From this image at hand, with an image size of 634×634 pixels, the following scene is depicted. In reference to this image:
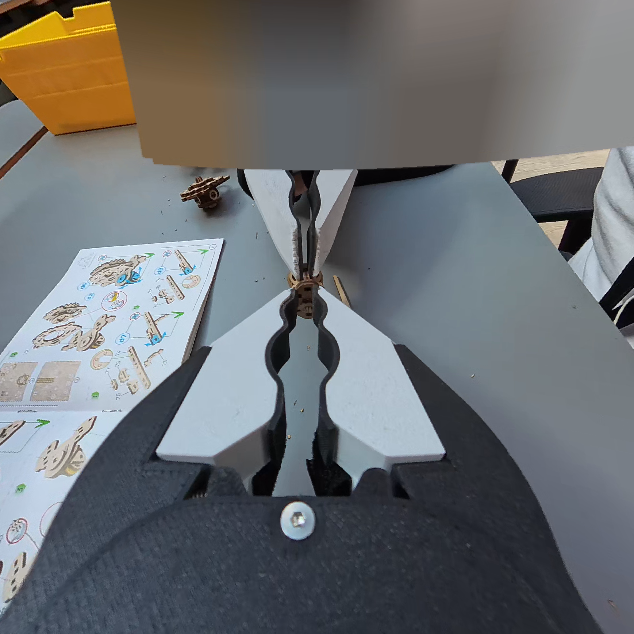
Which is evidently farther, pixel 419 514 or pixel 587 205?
pixel 587 205

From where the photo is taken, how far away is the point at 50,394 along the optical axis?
18.5 cm

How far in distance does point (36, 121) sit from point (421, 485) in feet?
2.467

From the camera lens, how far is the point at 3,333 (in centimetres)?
22.4

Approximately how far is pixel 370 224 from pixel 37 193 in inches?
15.84

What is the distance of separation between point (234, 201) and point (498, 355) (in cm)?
26.4

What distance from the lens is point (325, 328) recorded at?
4.07 inches

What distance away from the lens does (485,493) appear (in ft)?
0.192

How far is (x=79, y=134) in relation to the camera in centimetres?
43.4

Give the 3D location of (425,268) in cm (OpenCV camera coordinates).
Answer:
(8.0, -3.7, 22.1)

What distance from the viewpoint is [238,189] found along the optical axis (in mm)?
306

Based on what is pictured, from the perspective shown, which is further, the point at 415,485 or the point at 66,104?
the point at 66,104

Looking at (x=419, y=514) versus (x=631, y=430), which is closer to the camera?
(x=419, y=514)

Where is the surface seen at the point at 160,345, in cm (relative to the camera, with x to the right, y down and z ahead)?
(-10.6, 1.9, 19.5)

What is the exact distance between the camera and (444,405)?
7.6 centimetres

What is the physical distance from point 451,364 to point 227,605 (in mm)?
165

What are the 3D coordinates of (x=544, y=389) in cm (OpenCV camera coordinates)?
(12.3, 3.9, 16.4)

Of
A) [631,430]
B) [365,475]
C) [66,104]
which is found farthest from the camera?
[66,104]

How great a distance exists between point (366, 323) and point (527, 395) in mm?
119

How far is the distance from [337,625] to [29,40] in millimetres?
726

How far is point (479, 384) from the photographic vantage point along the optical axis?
0.170 meters

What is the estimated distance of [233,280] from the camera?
233 mm

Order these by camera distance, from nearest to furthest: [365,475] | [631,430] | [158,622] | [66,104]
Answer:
[158,622] < [365,475] < [631,430] < [66,104]
